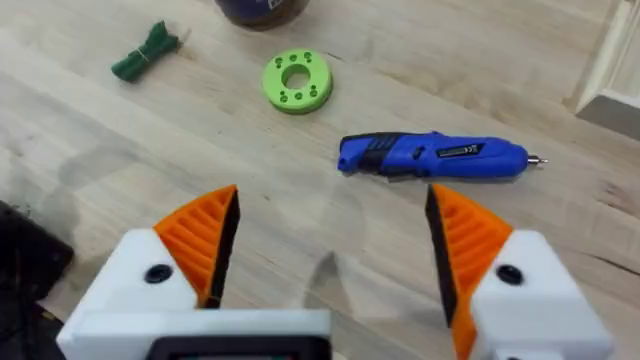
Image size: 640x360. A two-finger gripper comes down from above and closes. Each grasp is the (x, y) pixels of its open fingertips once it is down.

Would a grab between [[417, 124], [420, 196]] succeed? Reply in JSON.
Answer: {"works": true}

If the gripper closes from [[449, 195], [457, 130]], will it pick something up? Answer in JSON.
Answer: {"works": true}

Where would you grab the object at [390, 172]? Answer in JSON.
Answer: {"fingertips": [[426, 187], [427, 129]]}

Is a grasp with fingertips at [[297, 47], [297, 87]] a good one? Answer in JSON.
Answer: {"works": true}

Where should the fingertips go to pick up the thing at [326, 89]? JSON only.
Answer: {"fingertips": [[300, 84], [337, 71]]}

